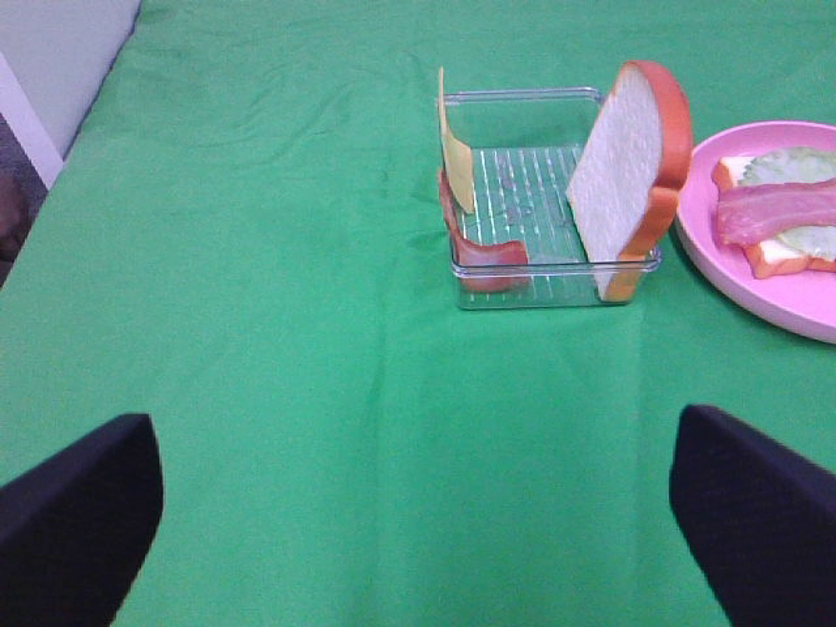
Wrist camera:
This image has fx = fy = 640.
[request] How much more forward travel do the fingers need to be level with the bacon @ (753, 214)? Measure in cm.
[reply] Close to 33.9 centimetres.
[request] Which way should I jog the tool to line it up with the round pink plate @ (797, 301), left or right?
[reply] Easy: right.
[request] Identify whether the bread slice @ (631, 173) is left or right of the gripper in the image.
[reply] Right, no doubt.
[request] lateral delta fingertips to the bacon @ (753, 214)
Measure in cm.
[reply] It comes to 24.2 centimetres to the right.
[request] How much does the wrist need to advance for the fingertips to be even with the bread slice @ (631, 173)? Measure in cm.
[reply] I'd say 29.5 centimetres.
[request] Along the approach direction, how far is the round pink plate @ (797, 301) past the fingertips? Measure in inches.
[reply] I'd say 11.9 inches.
